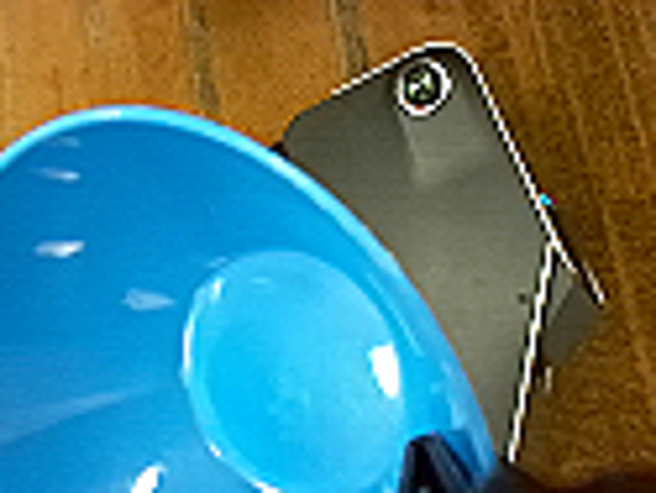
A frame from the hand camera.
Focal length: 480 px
**Question:** Need depth of the point at [7, 60] from the camera.
**Answer:** about 1291 mm

**Question:** Say the depth of the point at [280, 464].
**Answer:** about 175 mm

**Question:** For the point at [569, 327] and the point at [97, 186], how much farther from the camera is the first?
**Answer:** about 281 mm

**Question:** Work out whether the point at [123, 270] or the point at [490, 112] is the more distant one.
**Answer:** the point at [490, 112]

**Question:** i need the depth for the point at [606, 285]
**Answer:** about 641 mm

